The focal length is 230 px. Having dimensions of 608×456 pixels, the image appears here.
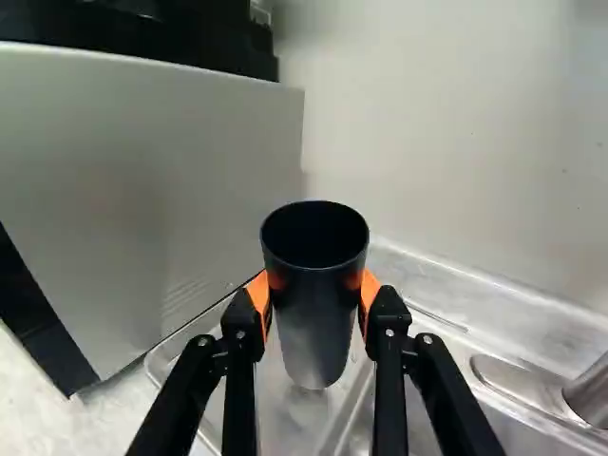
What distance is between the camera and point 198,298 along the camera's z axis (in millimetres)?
308

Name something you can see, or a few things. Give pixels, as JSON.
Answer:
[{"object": "metal tray", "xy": [172, 354]}, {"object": "black cup", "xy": [318, 324]}]

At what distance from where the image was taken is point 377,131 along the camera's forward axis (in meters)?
0.377

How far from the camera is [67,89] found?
5.67 inches

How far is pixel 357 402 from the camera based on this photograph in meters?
0.257

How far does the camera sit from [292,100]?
0.329m

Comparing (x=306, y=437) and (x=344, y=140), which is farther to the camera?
(x=344, y=140)

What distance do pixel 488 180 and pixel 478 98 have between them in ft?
0.367

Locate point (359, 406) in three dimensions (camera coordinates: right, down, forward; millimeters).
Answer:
(53, 190, 254)

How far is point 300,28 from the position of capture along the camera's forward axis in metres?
0.380

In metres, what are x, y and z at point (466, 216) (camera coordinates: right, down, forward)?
(0.242, -0.033, 0.354)

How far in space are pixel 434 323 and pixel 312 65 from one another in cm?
49.3

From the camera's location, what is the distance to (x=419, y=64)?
12.39 inches

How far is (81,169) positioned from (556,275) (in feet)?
1.826

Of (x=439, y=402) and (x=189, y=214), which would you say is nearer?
(x=439, y=402)

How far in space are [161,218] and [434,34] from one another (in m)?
0.408

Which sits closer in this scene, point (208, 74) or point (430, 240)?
point (208, 74)

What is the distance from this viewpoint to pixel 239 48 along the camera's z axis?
0.900ft
